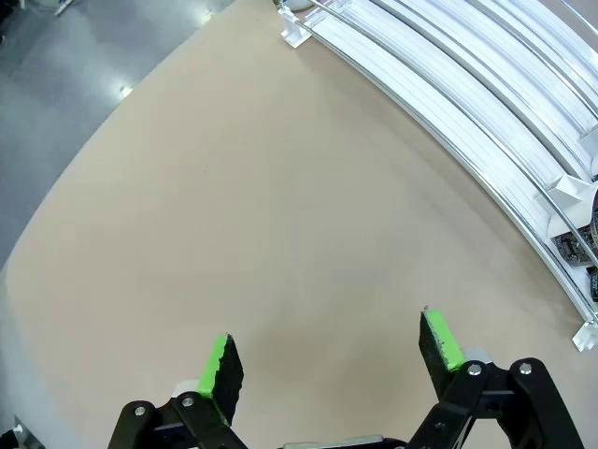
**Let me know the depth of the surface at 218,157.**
27.4 cm

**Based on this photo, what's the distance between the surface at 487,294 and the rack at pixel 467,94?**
15.8 cm

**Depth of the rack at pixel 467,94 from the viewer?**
23.2 cm

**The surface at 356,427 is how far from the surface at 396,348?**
7.1 cm

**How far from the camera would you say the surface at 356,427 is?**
23.4 cm

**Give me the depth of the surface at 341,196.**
25.2 cm

